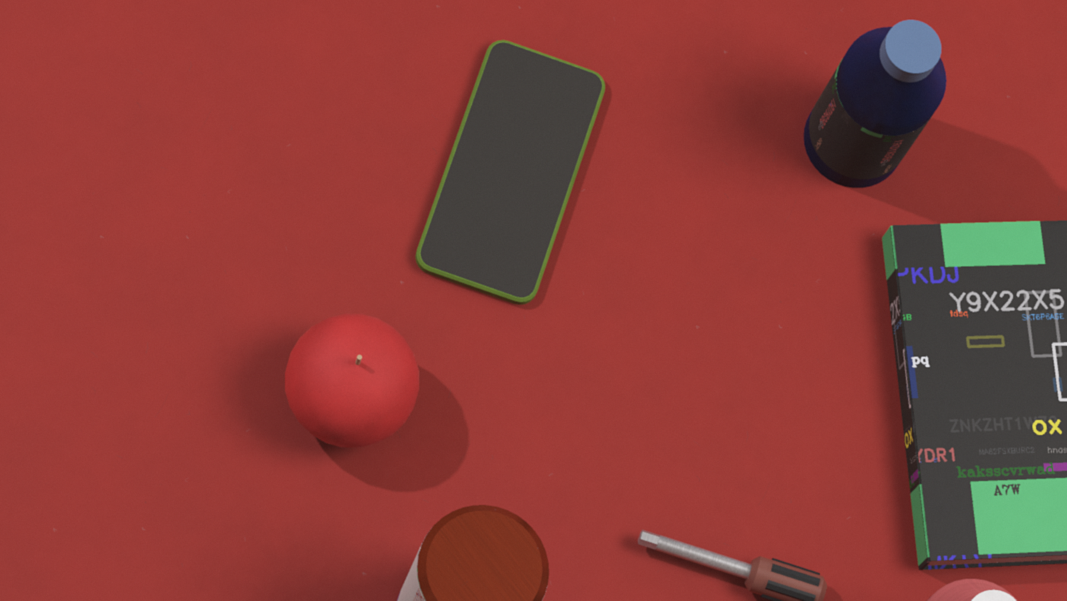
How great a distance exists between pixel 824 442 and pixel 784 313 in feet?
0.248

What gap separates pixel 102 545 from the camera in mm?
1850

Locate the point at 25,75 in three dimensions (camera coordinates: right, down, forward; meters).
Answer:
(-0.277, -0.123, 1.924)

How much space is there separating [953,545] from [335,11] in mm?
449

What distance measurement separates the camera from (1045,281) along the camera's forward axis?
1946 millimetres

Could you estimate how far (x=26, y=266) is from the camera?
1890 millimetres

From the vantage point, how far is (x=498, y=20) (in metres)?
1.972

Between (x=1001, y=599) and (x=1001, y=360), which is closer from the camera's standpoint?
(x=1001, y=599)

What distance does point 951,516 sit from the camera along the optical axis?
189.7cm

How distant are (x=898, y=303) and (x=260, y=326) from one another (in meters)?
0.348

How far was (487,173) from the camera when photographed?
6.346 ft

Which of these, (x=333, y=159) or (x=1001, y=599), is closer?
(x=1001, y=599)

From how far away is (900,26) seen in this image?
6.068 ft

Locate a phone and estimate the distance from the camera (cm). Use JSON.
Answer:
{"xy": [511, 172], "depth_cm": 193.6}

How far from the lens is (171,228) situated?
190.8 cm

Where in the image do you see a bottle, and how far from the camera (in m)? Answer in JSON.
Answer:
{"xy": [876, 104], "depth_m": 1.872}

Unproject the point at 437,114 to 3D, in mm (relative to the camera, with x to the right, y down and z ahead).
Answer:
(-53, -103, 1950)

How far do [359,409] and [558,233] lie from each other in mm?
176

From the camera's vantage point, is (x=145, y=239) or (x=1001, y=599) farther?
(x=145, y=239)
